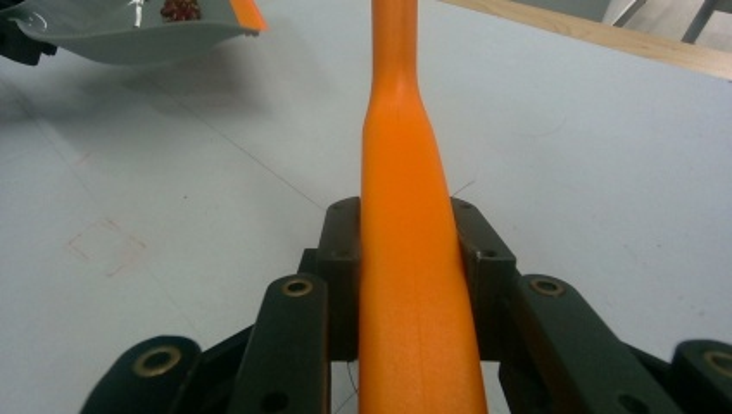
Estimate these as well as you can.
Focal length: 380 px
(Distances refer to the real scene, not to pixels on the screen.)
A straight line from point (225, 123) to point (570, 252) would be 9.8 in long.
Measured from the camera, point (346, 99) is 11.8 in away.
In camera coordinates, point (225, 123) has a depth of 11.3 in.
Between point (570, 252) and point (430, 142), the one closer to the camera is point (430, 142).
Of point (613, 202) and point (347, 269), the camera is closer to point (347, 269).
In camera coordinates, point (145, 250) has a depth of 8.2 in.
